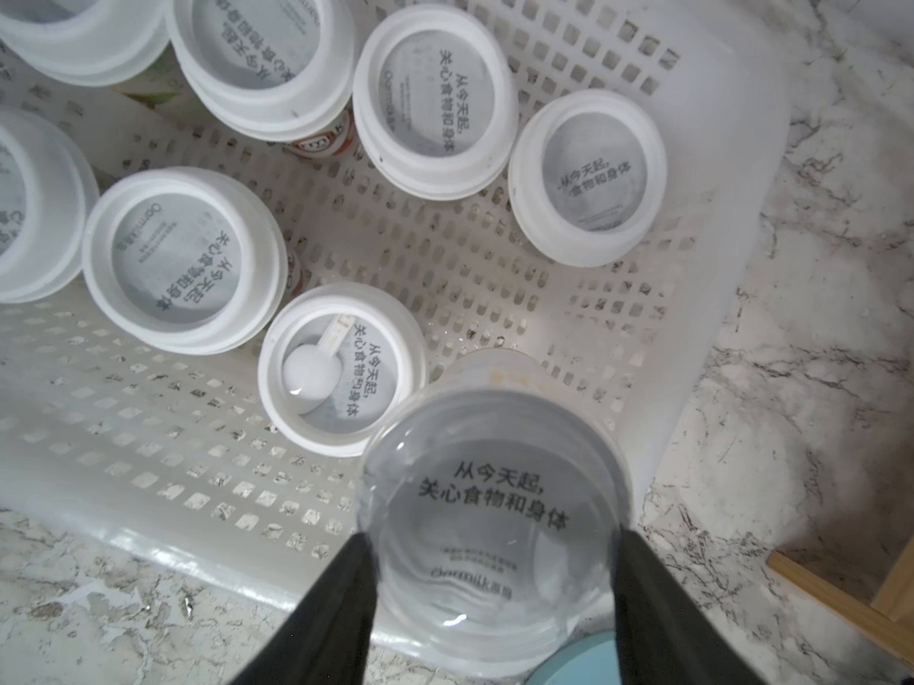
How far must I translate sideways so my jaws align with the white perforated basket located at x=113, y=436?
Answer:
15.3 cm to the left
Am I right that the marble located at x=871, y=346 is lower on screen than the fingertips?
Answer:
no
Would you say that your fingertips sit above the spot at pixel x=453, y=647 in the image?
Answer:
yes
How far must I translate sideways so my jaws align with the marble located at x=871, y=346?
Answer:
28.2 cm to the right
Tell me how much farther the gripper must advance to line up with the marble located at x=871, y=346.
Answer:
18.9 cm
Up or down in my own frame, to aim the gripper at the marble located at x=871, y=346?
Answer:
down
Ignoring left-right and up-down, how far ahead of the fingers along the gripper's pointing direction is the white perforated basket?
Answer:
6.0 cm
